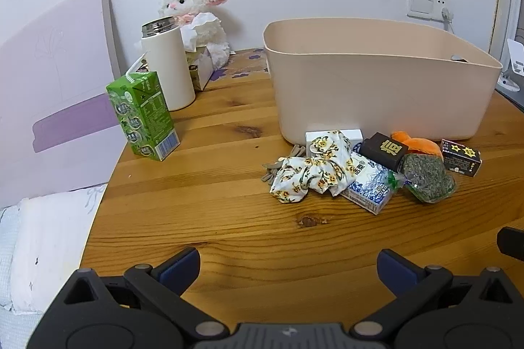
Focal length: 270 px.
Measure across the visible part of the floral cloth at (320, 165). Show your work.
Actual size: about 7.6 cm
Endpoints: (277, 172), (352, 160)
Apparent size = sqrt((352 - 277)^2 + (172 - 160)^2) = 76 px
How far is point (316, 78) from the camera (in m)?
0.24
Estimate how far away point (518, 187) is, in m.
0.25
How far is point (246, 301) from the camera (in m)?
0.19
